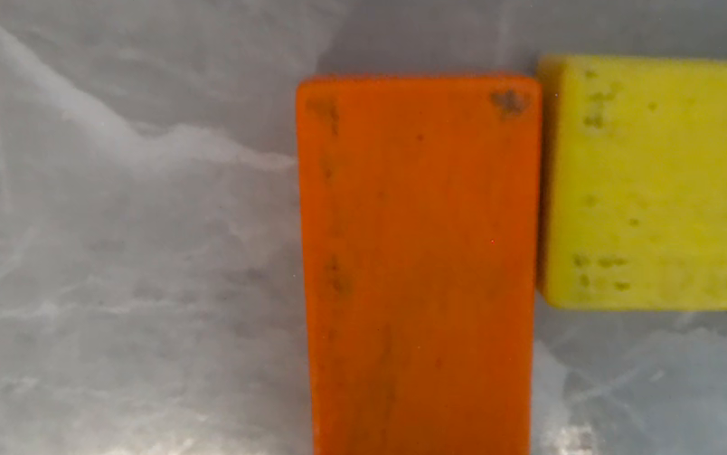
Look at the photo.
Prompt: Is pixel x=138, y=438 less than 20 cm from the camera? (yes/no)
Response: yes

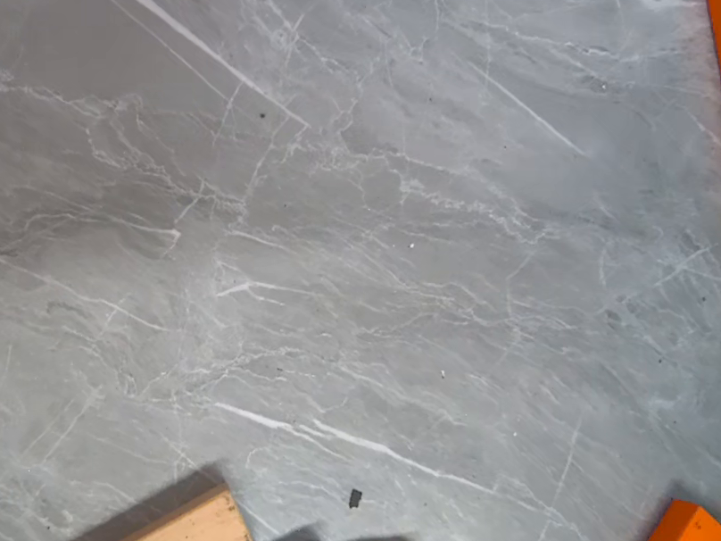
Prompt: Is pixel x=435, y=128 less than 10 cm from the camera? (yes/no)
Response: no

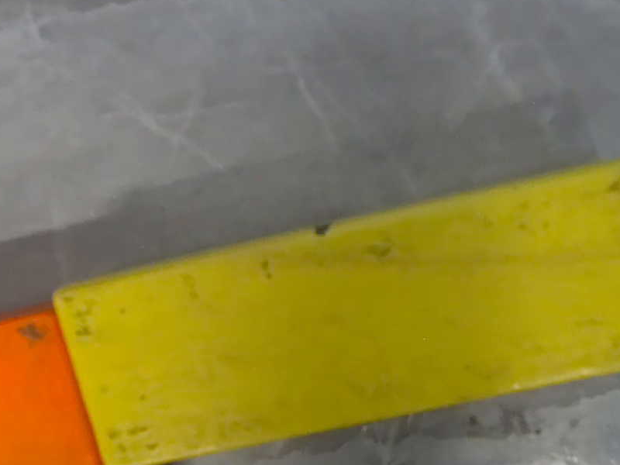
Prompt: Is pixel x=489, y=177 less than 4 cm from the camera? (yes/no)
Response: no

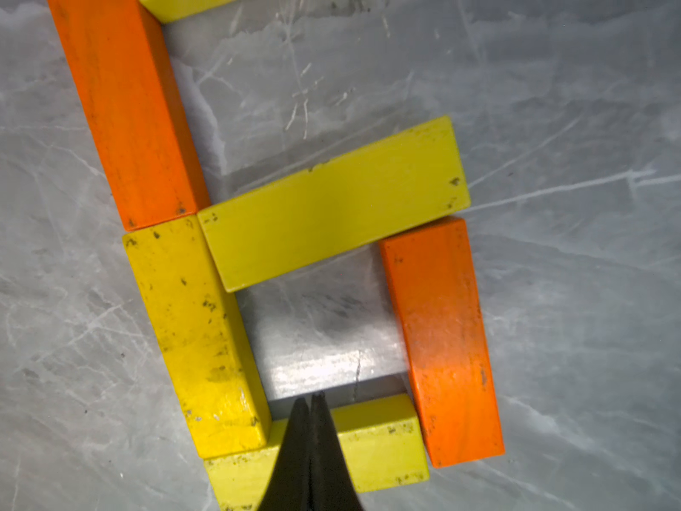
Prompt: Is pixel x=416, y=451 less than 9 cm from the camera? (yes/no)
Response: no

